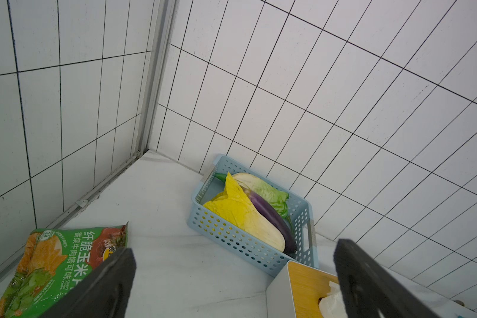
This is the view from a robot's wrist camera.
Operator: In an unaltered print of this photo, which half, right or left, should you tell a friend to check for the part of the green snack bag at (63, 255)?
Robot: Left
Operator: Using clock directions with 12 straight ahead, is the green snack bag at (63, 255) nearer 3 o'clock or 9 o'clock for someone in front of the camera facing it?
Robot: 3 o'clock
